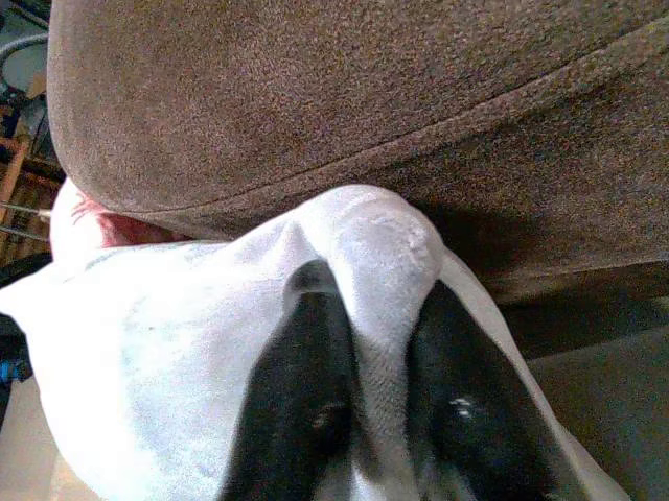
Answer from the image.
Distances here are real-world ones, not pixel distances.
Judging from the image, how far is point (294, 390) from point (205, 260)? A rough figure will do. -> Approximately 9 cm.
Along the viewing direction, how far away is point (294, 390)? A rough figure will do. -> Approximately 6 cm.
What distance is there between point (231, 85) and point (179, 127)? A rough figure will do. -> Approximately 3 cm.
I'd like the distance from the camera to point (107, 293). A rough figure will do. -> Approximately 17 cm.
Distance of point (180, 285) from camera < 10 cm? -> No.
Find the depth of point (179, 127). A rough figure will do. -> Approximately 14 cm.
